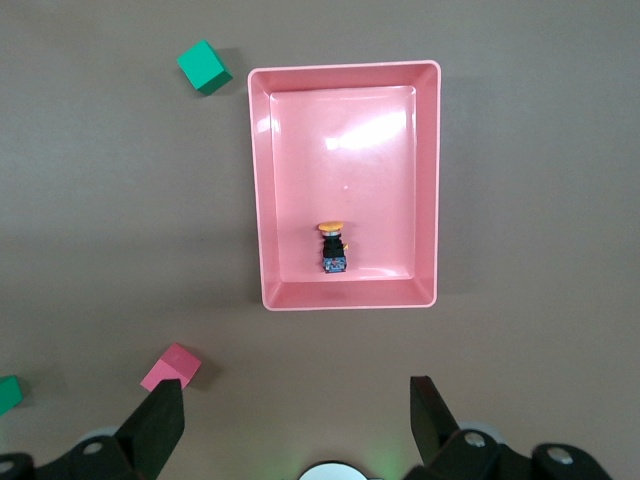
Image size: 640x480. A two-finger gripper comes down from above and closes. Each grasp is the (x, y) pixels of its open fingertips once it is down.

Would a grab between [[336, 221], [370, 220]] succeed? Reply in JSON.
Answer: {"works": false, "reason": "finger_hits_object"}

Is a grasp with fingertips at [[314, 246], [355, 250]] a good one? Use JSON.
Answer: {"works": true}

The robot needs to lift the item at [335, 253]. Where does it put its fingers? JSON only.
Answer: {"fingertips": [[316, 248], [353, 244]]}

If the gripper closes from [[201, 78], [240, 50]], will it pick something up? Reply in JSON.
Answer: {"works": false, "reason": "finger_hits_object"}

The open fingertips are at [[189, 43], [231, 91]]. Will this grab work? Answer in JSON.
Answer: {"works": true}

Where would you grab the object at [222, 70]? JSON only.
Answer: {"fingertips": [[189, 83], [227, 55]]}

